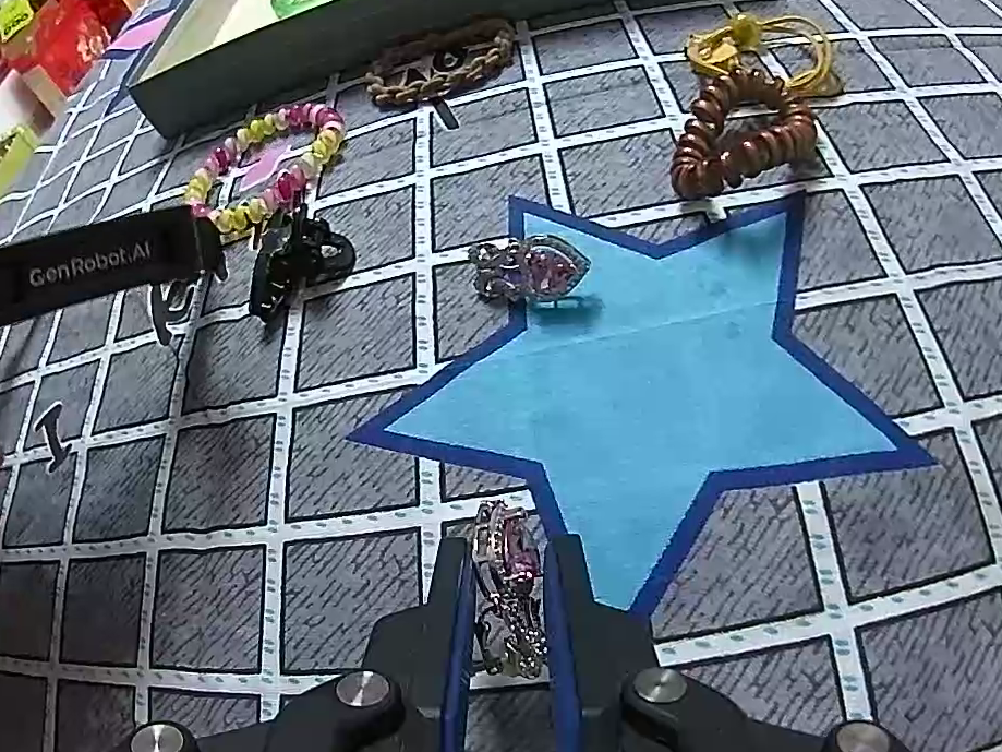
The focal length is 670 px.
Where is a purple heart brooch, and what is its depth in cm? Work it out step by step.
Location: (539, 274)
Edge pixels: (527, 237), (531, 306)
Apparent span = √((531 − 527)² + (306 − 237)²) = 69 px
Actual span ≈ 1.8 cm
Depth = focal length × actual span ÷ apparent span = 670 × 1.8 ÷ 69 = 17.5 cm
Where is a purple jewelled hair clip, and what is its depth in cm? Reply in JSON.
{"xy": [506, 580], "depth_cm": 12.7}
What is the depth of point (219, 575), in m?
0.163
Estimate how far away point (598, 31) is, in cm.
24.2
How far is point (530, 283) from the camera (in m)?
0.174
